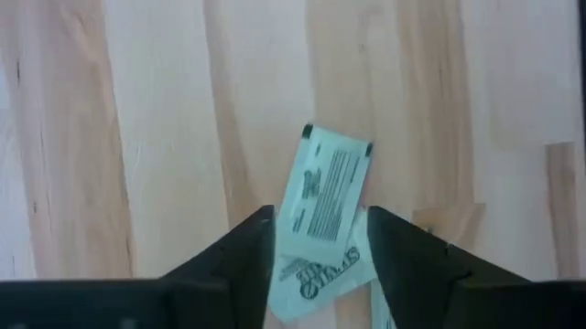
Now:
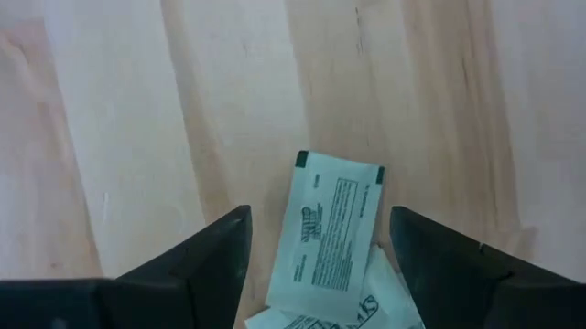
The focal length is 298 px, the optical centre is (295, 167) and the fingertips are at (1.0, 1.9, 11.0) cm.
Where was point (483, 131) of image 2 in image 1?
[451, 120]
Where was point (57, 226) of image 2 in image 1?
[95, 173]
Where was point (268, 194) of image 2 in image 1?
[277, 155]
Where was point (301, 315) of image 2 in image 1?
[297, 259]
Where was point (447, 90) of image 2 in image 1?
[426, 85]
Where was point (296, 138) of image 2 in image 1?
[303, 113]
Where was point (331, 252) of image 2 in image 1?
[325, 209]
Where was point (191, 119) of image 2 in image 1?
[219, 91]
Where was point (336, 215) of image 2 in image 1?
[331, 178]
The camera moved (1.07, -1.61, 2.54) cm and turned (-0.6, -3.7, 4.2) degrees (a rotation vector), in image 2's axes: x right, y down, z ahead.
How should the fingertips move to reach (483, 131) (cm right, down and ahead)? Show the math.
In image 1: (451, 120)
Lens distortion: small
With the camera's turn undone = (451, 120) rotated by (0.6, 3.7, -4.2) degrees = (473, 103)
Disparity in y = 103 − 131 = -28 px
Pixels from centre = 103 − 167 = -64 px
Depth = (focal length × move down − pixels from centre × move ahead) ÷ disparity = (298 × (-1.61) − (-64) × 2.54) ÷ (-28) = (-479.78 − (-162.56)) ÷ (-28) = -317.22 ÷ (-28) = 11.3 cm
Right of the camera = (x − centre x) × depth ÷ focal length = (483 − 295) × 11.3 ÷ 298 = 7.1 cm
Down from the camera = (y − centre y) × depth ÷ focal length = (131 − 167) × 11.3 ÷ 298 = -1.4 cm
From the fingertips = (right, down, depth) − fingertips = (7.1, -1.4, 11.3) − (1.0, 1.9, 11.0) = (6.1, -3.3, 0.3) cm
Between the fingers? no
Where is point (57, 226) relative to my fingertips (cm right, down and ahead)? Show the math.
In image 1: (95, 173)
Lens distortion: small
With the camera's turn undone = (95, 173) rotated by (0.6, 3.7, -4.2) degrees = (123, 183)
Disparity in x = 123 − 57 = 66 px
Pixels from centre = 123 − 295 = -172 px
Depth = (focal length × move right − pixels from centre × move ahead) ÷ disparity = (298 × 1.07 − (-172) × 2.54) ÷ 66 = (318.86 − (-436.88)) ÷ 66 = 755.74 ÷ 66 = 11.5 cm
Right of the camera = (x − centre x) × depth ÷ focal length = (57 − 295) × 11.5 ÷ 298 = -9.2 cm
Down from the camera = (y − centre y) × depth ÷ focal length = (226 − 167) × 11.5 ÷ 298 = 2.3 cm
From the fingertips = (right, down, depth) − fingertips = (-9.2, 2.3, 11.5) − (1.0, 1.9, 11.0) = (-10.2, 0.4, 0.5) cm
Between the fingers? no
